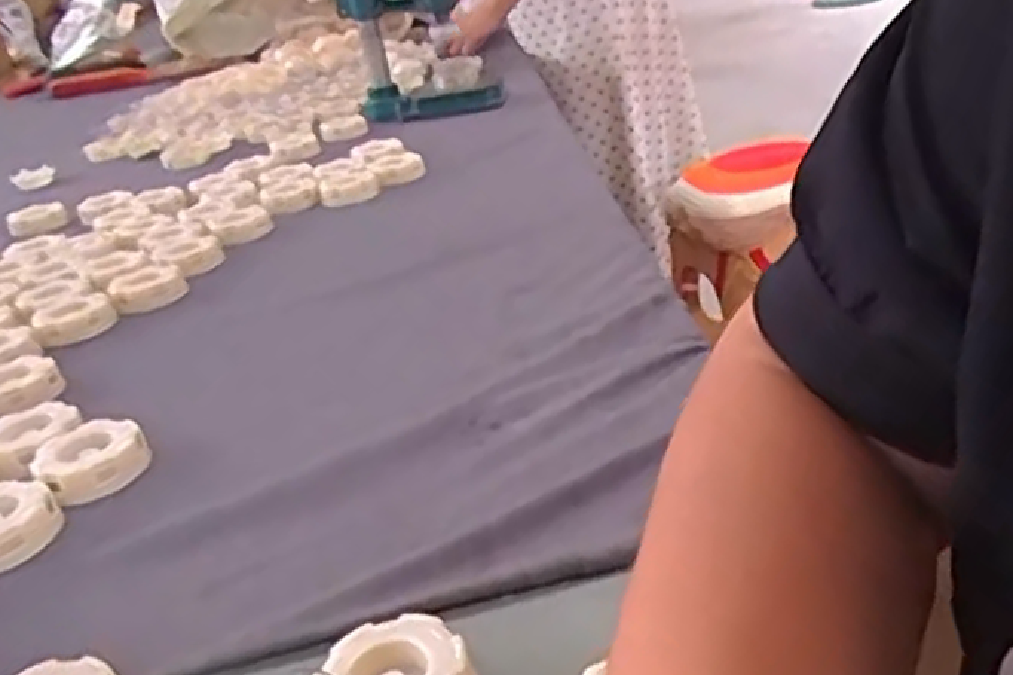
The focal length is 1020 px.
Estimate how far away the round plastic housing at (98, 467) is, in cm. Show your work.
Edges: (34, 478), (139, 425)
Actual size ≈ 7.1 cm
Size in pixels = √((139 - 34)² + (478 - 425)²) = 118 px
Depth = focal length · actual size / size in pixels = 1020 · 7.1 / 118 = 61.4 cm
